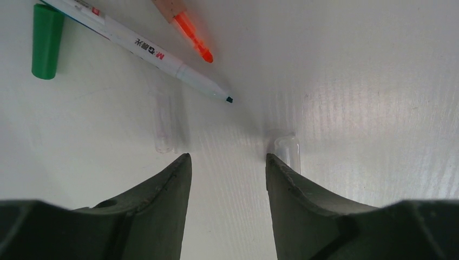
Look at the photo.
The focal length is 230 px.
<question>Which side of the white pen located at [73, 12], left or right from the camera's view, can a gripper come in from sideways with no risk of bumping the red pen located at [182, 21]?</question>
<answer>left</answer>
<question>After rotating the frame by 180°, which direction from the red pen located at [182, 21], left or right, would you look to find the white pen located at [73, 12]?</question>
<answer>right</answer>
